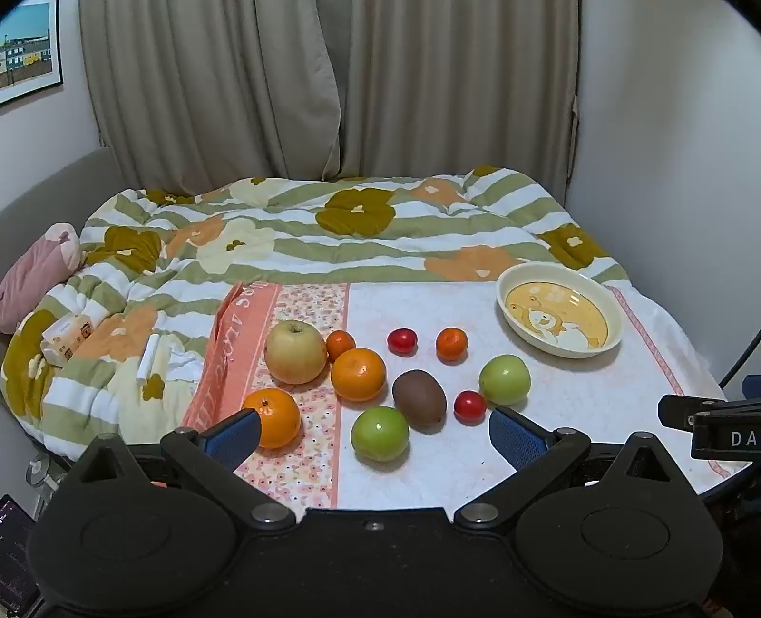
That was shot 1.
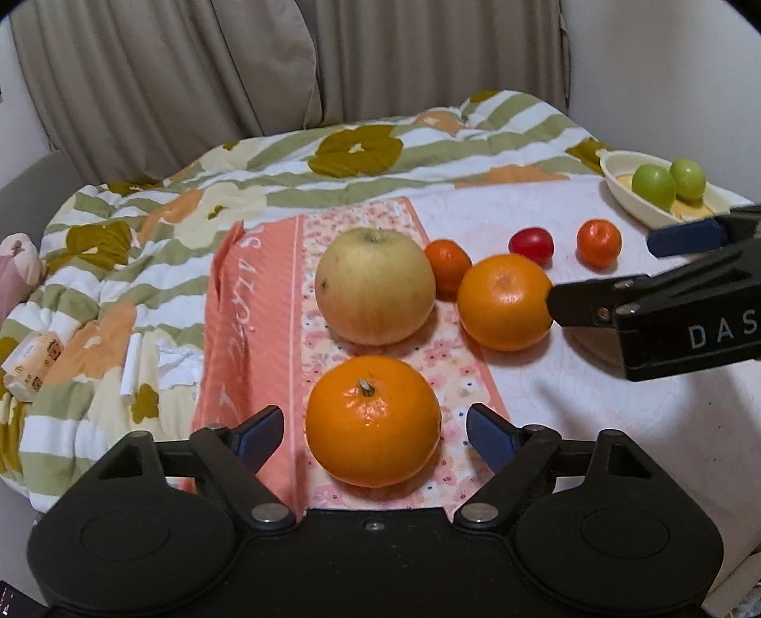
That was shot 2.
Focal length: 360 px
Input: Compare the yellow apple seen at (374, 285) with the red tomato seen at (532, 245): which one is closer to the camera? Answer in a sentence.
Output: The yellow apple is closest.
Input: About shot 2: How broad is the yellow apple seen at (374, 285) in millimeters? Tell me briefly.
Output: 70 mm
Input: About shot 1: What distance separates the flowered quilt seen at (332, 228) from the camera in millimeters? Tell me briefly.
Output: About 1065 mm from the camera.
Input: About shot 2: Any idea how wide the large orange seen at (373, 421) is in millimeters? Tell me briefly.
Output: roughly 52 mm
